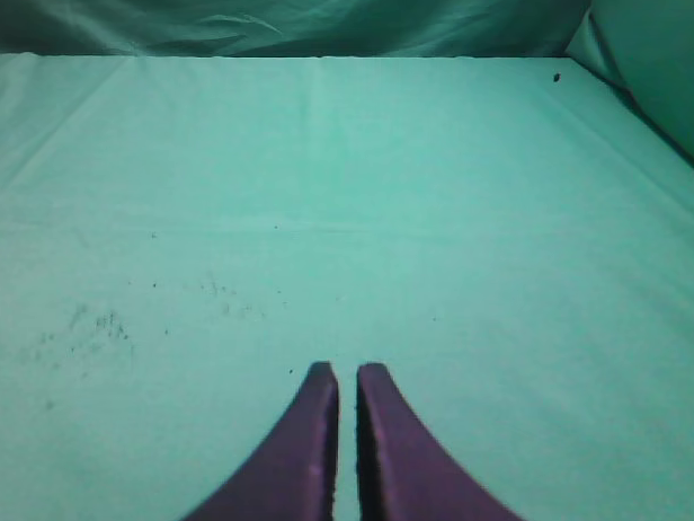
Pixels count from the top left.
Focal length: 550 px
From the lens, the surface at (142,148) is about 0.49 metres away.
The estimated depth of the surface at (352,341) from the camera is 0.32 metres.
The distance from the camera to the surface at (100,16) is 0.65 metres.
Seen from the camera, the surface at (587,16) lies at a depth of 0.59 metres.
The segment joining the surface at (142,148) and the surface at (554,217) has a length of 0.35 metres.
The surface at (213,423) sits 0.28 metres from the camera.
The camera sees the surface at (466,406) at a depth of 0.29 metres.
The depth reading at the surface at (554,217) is 0.40 metres.
